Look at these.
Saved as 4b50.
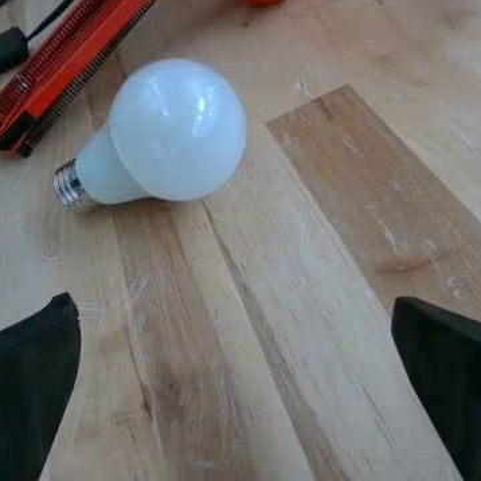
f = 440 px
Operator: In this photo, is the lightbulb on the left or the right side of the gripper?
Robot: Left
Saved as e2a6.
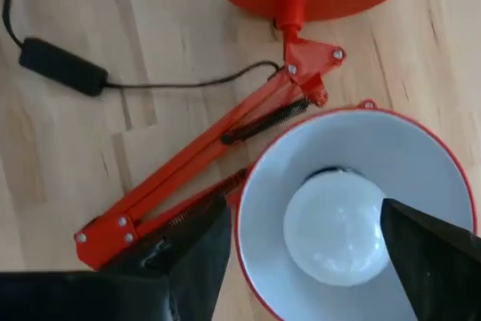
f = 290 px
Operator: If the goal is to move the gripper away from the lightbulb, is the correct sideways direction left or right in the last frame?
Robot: Left
